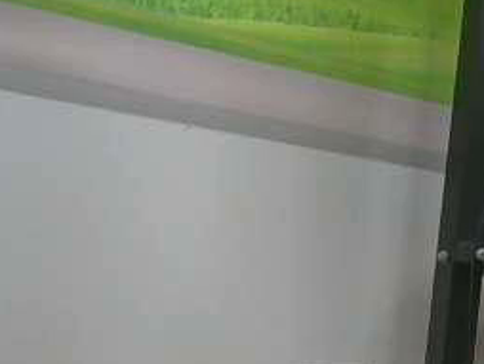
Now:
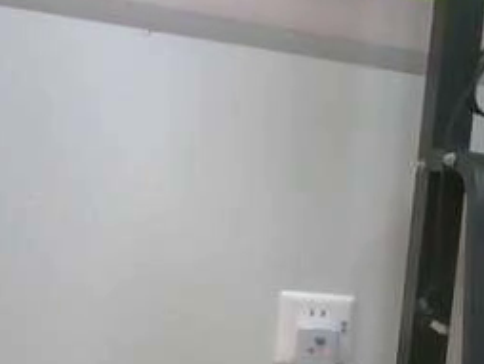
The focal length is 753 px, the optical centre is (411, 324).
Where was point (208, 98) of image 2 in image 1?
[239, 188]
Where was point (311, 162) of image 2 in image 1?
[329, 247]
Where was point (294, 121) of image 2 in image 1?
[315, 209]
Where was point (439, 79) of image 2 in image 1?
[462, 180]
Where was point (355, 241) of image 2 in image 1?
[366, 318]
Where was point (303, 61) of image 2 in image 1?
[324, 156]
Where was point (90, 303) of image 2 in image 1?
out of view
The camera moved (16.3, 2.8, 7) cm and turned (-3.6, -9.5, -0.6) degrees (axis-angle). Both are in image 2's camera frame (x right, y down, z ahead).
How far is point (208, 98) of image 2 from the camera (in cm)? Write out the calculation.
Match in image 1: (239, 188)
Lens distortion: small
With the camera's turn undone = (239, 188) rotated by (3.6, 9.5, 0.6) degrees = (367, 141)
Disparity in x = 367 - 208 = 159 px
Pixels from centre = 367 - 411 = -44 px
Depth = (focal length * move right - pixels from centre * move ahead) / disparity = (753 * 16.3 - (-44) * 7) / 159 = (12273.9 - (-308)) / 159 = 12581.9 / 159 = 79.1 cm
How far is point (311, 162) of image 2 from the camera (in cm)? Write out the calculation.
Match in image 1: (329, 247)
Lens distortion: small
With the camera's turn undone = (329, 247) rotated by (3.6, 9.5, 0.6) degrees = (455, 199)
Disparity in x = 455 - 311 = 144 px
Pixels from centre = 455 - 411 = 44 px
Depth = (focal length * move right - pixels from centre * move ahead) / disparity = (753 * 16.3 - 44 * 7) / 144 = (12273.9 - 308) / 144 = 11965.9 / 144 = 83.1 cm
